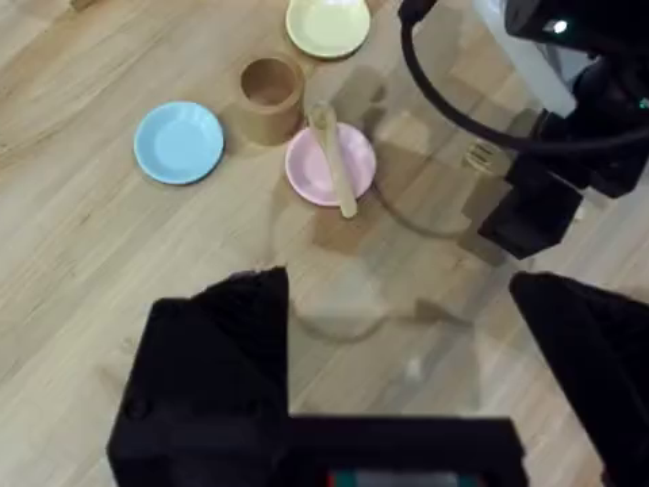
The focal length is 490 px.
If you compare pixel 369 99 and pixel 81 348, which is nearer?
pixel 81 348

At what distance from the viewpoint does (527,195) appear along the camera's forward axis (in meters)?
0.357

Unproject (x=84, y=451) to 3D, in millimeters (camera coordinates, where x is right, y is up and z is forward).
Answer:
(-188, -163, 372)

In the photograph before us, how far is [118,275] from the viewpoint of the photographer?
0.408 meters

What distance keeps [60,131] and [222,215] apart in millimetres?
172

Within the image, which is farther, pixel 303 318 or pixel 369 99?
pixel 369 99

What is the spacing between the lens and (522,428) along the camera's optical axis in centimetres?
39.9

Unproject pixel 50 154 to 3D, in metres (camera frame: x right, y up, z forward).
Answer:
(-0.248, 0.080, 0.431)

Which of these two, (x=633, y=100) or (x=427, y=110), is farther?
(x=427, y=110)

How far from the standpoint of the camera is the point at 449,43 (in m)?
0.483

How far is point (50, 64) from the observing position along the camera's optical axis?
0.454 m

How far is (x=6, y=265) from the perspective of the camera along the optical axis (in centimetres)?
40.4

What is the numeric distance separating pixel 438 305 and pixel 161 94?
0.315m

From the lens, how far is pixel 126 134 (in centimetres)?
44.0

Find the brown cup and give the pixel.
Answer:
(271, 99)

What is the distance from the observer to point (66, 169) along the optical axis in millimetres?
429

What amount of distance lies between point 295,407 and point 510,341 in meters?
0.184

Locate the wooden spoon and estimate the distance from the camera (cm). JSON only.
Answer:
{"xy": [331, 160], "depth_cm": 43.0}

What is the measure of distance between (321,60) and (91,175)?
0.238 metres
